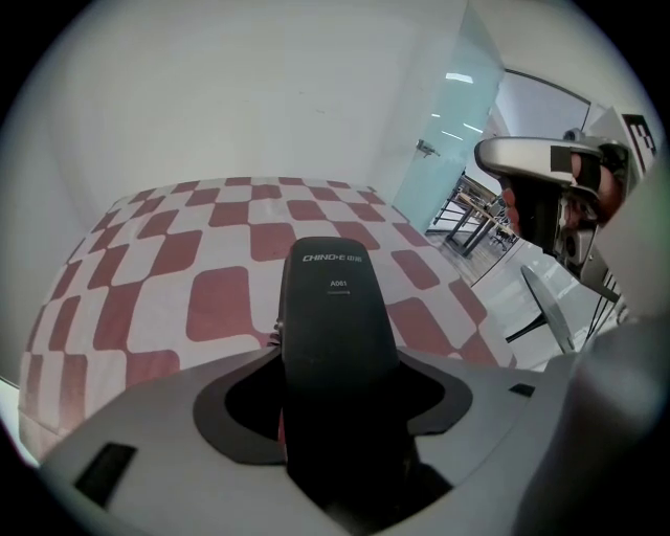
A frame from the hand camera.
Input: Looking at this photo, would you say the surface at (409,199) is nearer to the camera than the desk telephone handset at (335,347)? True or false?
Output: False.
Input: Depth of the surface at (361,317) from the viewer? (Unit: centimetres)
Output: Around 9.5 centimetres.
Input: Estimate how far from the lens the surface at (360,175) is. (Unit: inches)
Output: Around 40.8 inches.
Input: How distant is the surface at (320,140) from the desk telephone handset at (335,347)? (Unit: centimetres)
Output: Around 105.2 centimetres.
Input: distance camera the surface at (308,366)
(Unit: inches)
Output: Around 3.0 inches.
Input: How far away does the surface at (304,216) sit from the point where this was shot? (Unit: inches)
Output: Around 10.7 inches.
